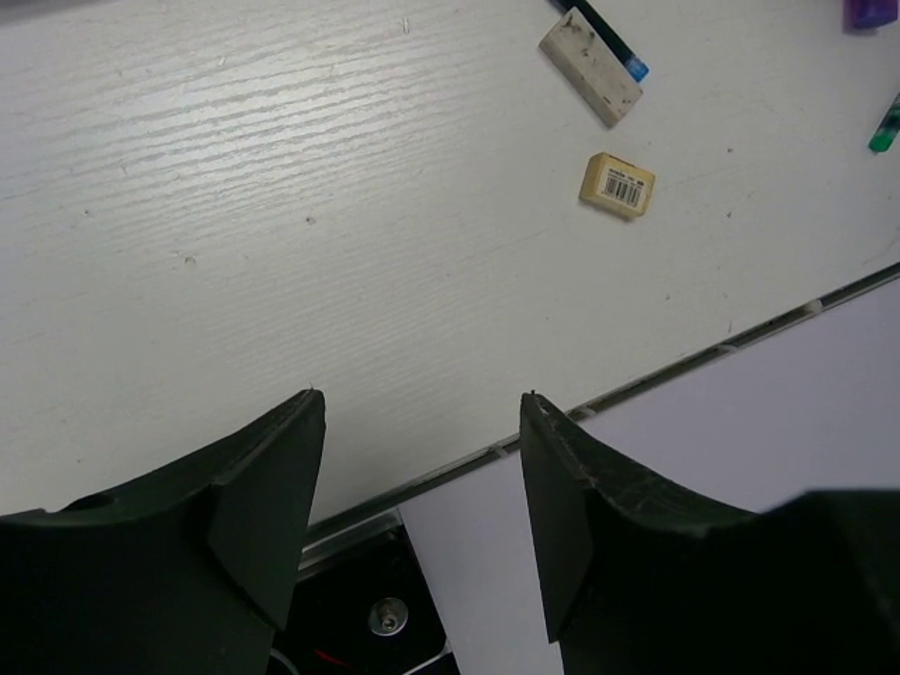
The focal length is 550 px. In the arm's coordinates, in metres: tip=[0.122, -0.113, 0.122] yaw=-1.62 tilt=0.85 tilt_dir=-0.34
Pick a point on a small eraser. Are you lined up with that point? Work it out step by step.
Small eraser: pixel (573, 45)
Where the gripper would land if lowered vertically: (356, 359)
Offset right in the image ≈ 0.102 m
Offset up in the image ≈ 0.148 m
Image right, in the arm's axes = (cos(yaw), sin(yaw)) = (cos(-1.62), sin(-1.62)) = (-0.049, -0.999)
Image up, in the arm's axes = (-sin(yaw), cos(yaw)) = (0.999, -0.049)
Move = offset right * image right + offset up * image up = 0.102 * (-0.049, -0.999) + 0.148 * (0.999, -0.049) = (0.143, -0.109) m
Goal = tip + move = (0.122, -0.113) + (0.143, -0.109) = (0.265, -0.222) m
Distance to move = sqrt(0.143^2 + (-0.109)^2) = 0.180 m
Lined up (within 0.02 m)? 0.180 >= 0.02, so no
